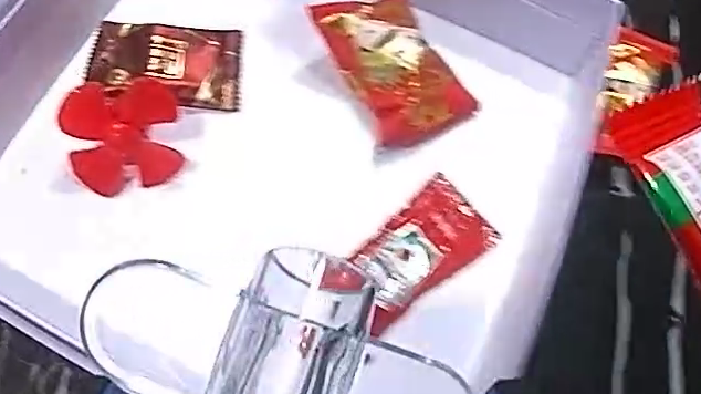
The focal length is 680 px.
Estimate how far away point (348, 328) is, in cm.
11.5
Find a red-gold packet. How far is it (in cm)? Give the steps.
Location: (390, 68)
Endpoints: (361, 1), (434, 134)
Size in the image = sqrt((434 - 361)^2 + (134 - 1)^2) = 152 px
Physical size ≈ 6.5 cm
Distance = focal length * physical size / size in the image = 680 * 6.5 / 152 = 29.1 cm
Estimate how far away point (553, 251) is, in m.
0.215
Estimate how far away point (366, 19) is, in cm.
28.0
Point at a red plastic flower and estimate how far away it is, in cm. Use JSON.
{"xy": [102, 117], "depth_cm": 25.2}
